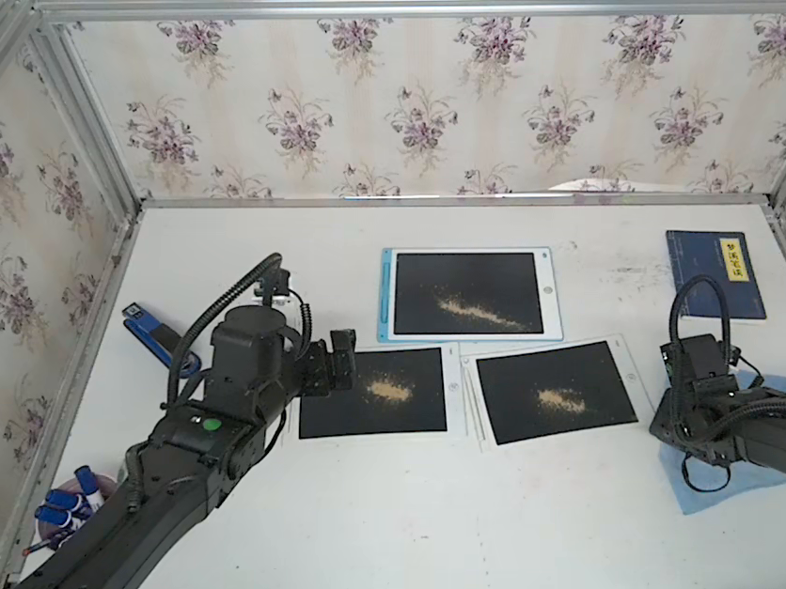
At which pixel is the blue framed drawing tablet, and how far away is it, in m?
(428, 296), 1.098 m
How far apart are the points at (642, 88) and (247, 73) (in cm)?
63.9
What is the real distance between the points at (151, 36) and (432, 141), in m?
0.468
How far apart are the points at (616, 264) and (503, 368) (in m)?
0.288
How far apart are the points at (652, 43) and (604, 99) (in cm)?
11.6
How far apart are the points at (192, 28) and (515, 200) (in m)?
0.618
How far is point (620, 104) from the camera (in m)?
1.156
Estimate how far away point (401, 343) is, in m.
1.045
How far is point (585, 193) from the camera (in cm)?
128.1
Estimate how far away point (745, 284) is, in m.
1.115
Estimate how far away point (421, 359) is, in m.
1.021
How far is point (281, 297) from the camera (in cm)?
72.2
